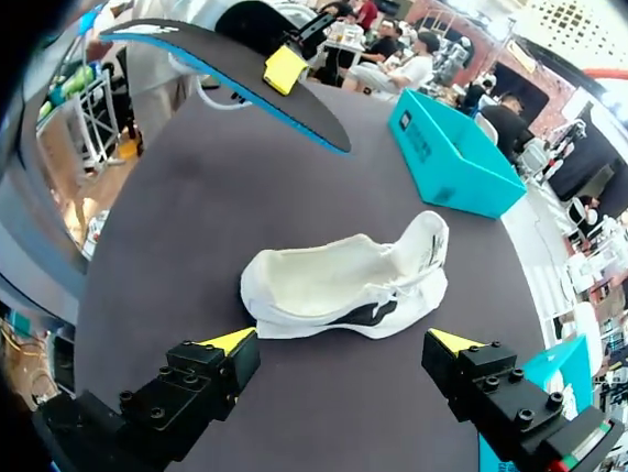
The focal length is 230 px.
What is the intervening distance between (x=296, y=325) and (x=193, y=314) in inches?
5.74

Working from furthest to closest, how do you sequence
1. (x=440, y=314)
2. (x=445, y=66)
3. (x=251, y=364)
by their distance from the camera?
(x=445, y=66) > (x=440, y=314) > (x=251, y=364)

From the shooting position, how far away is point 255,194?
1.278ft

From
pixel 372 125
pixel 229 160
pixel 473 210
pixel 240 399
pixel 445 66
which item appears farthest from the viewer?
pixel 445 66

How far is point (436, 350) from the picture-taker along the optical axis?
8.4cm

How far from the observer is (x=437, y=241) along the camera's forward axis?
190 mm

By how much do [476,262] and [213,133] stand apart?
659 mm

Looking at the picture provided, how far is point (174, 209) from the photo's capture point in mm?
340

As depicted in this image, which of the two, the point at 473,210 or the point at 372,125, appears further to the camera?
the point at 372,125

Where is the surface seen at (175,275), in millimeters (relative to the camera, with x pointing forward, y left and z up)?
(283, 198, -52)

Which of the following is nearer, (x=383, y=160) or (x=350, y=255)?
(x=350, y=255)

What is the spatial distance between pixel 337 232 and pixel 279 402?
10.52 inches

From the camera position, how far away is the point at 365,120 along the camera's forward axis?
0.639 metres

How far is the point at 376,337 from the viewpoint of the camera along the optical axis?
0.931ft

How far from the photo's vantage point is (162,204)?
34.1 centimetres

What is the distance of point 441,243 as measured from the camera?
0.180 meters

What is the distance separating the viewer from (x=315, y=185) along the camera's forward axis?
42.9 centimetres

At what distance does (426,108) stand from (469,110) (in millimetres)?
3695

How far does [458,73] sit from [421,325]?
513.1cm

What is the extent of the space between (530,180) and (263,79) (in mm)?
5085

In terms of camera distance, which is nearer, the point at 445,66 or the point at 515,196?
the point at 515,196

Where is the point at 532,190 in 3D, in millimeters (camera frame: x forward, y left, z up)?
(2840, -4056, 952)

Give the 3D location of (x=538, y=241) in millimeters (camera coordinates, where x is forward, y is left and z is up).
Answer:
(1938, -2869, -19)
